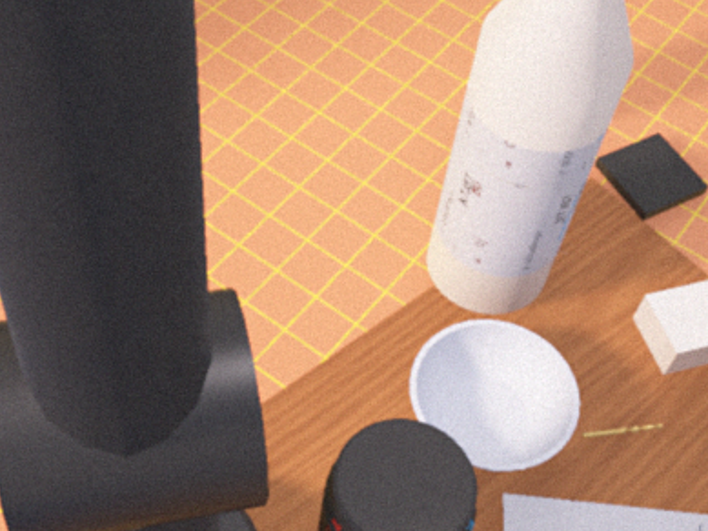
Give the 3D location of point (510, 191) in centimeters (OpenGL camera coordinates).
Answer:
(8.2, 3.9, -58.2)

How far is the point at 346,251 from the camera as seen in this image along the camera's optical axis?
69.5 cm

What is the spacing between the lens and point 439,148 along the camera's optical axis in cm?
75.3

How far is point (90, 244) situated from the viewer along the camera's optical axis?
275 mm

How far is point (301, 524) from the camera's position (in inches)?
23.06

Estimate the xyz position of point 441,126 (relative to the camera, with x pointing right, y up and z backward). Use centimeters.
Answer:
(6.0, 9.6, -76.5)

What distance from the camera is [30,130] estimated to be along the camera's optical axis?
245 millimetres

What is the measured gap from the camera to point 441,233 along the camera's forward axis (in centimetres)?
65.2

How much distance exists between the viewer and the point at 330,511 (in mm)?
481

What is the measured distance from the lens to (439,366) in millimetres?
633

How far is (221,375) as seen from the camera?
14.49 inches
